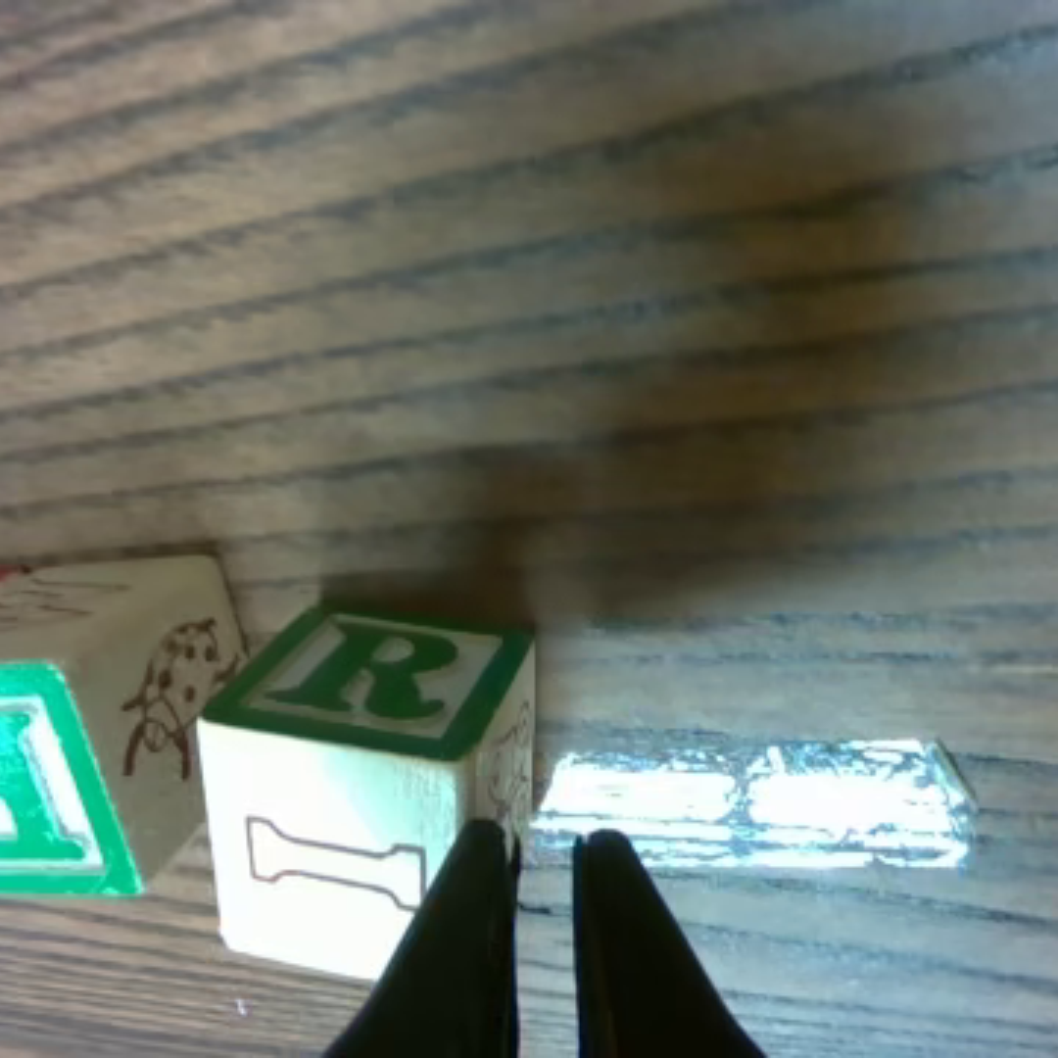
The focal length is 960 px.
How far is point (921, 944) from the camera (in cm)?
12.3
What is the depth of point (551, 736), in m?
0.124
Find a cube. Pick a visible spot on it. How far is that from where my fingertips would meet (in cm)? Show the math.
Where the fingertips would meet: at (571, 875), depth ≈ 9.5 cm
Cube: at (368, 730), depth ≈ 9.9 cm
Ahead = object depth - fingertip depth = 9.9 - 9.5 = 0.4 cm
Right of the fingertips ≈ -2.1 cm
Down from the fingertips ≈ -1.3 cm
Total distance = sqrt(ahead^2 + right^2 + down^2) = sqrt(0.4^2 + (-2.1)^2 + (-1.3)^2) = 2.5 cm
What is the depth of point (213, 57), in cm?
10.3
